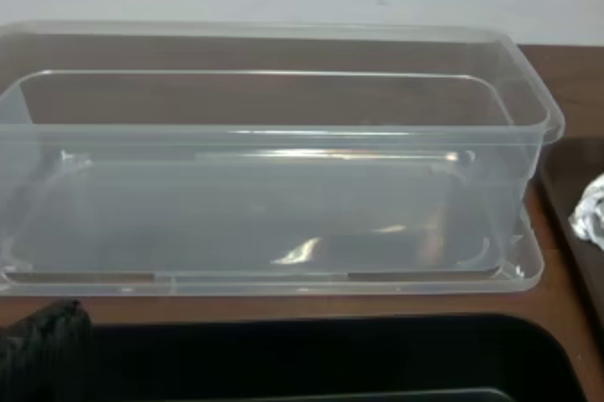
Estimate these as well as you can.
Scanning this image left to right, as in English, would you reach the black tray at (x=420, y=381) before or after the centre? -> After
Does hugging the left side of the frame give more or less clearance from the black tray at (x=420, y=381) than hugging the right side? -> More
